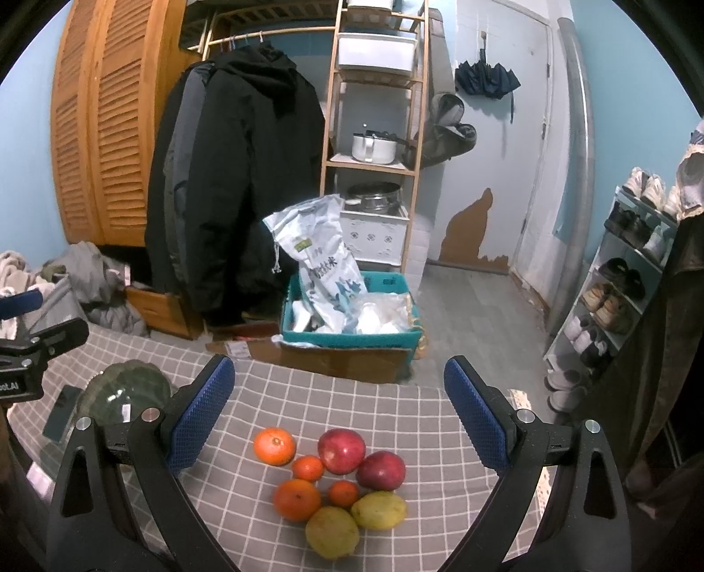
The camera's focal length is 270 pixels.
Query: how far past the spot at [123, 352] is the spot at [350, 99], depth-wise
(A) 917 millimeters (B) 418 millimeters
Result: B
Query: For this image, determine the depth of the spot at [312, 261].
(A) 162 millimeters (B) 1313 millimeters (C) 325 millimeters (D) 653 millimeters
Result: D
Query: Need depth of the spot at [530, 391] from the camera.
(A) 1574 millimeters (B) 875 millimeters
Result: B
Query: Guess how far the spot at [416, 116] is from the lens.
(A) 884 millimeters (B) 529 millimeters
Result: A
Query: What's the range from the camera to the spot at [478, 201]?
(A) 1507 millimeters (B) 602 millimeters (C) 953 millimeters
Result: A
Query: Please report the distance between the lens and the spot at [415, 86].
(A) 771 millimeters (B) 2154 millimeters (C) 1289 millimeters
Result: A
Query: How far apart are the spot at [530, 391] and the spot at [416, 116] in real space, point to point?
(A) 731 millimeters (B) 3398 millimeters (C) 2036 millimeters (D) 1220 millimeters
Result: D
